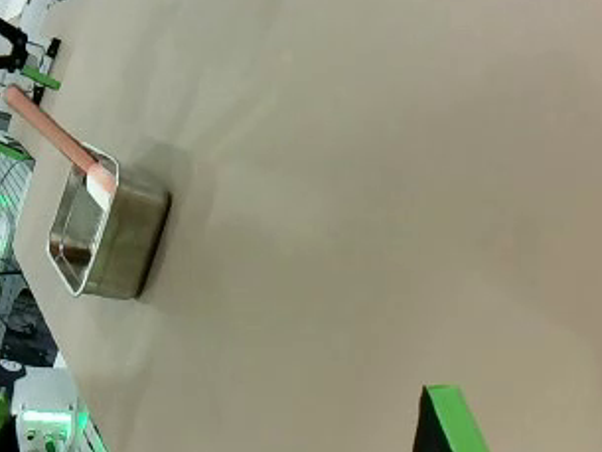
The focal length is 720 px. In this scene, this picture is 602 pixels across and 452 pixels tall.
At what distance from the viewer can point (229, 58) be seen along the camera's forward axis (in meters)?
0.60

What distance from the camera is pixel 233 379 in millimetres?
460

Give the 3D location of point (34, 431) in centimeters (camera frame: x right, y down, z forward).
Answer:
(-41.2, 32.4, 103.4)

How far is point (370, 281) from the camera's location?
0.38 meters

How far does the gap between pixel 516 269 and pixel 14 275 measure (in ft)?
6.72

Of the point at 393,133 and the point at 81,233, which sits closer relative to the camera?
the point at 393,133

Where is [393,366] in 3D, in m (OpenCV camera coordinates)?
(0.046, 0.068, 0.343)

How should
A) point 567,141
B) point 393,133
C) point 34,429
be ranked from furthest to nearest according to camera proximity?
1. point 34,429
2. point 393,133
3. point 567,141

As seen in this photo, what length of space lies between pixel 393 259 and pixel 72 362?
1.613 ft

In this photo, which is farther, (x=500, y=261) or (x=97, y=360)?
(x=97, y=360)

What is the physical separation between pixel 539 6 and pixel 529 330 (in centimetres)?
15.3

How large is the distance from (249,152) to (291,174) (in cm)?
6.9

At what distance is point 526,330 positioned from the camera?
284 mm

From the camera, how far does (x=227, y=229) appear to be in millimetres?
523

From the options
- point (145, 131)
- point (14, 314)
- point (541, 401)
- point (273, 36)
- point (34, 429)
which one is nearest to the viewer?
point (541, 401)

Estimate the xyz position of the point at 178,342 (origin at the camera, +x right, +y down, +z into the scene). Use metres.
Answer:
(-0.093, 0.090, 0.539)

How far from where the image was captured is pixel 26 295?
2110mm

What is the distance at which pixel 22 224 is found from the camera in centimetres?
114.5

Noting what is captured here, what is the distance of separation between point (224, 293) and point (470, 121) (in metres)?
0.23

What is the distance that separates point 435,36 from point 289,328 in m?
0.19

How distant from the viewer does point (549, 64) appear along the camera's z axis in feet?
1.01

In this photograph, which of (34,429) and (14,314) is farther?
(14,314)

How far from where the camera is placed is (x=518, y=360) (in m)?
0.28
